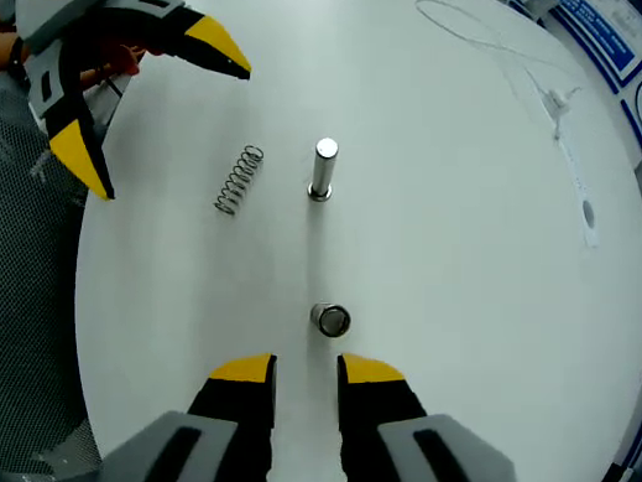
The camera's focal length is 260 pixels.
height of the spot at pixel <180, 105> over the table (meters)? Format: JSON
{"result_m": 0.000}
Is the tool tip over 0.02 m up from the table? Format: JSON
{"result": true}
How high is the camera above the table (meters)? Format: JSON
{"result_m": 0.175}
